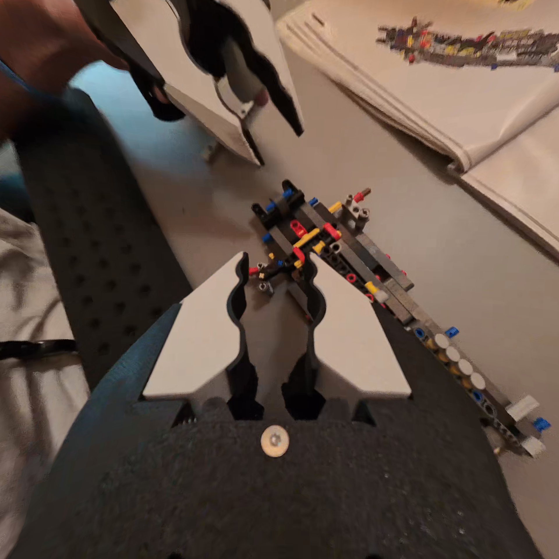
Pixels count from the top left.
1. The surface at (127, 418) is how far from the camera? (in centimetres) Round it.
6 cm.
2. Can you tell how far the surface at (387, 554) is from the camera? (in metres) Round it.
0.04 m.
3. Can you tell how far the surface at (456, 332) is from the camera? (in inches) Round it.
6 in.
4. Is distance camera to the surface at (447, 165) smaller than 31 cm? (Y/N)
Y.
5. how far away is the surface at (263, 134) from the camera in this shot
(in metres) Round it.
0.23 m.
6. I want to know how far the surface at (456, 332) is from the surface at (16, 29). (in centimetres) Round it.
37 cm.
